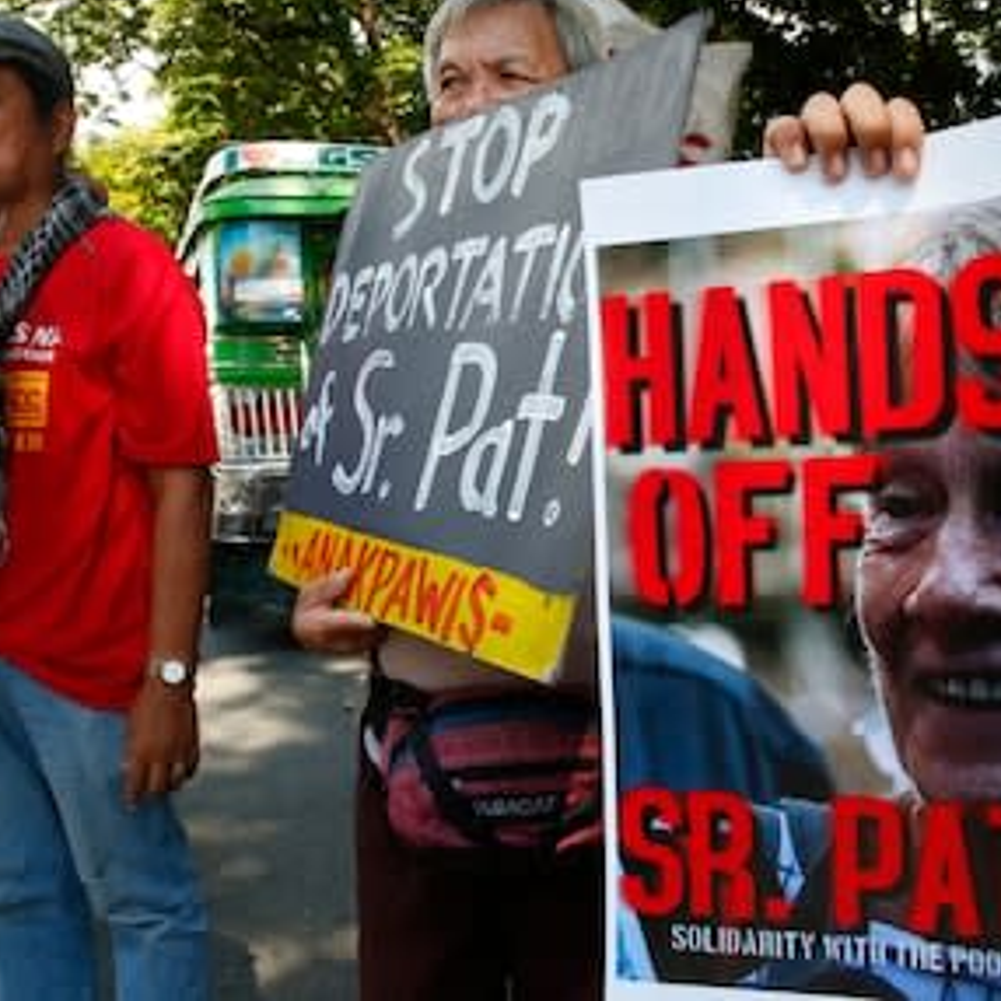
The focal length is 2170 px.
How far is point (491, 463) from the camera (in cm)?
239.8
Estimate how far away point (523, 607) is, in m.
2.314
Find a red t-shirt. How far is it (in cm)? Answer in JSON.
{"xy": [78, 463], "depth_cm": 315.8}
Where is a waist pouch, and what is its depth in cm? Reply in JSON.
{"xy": [491, 768], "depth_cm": 251.0}
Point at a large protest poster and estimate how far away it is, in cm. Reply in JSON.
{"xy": [474, 369], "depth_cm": 244.8}
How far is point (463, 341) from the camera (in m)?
2.470
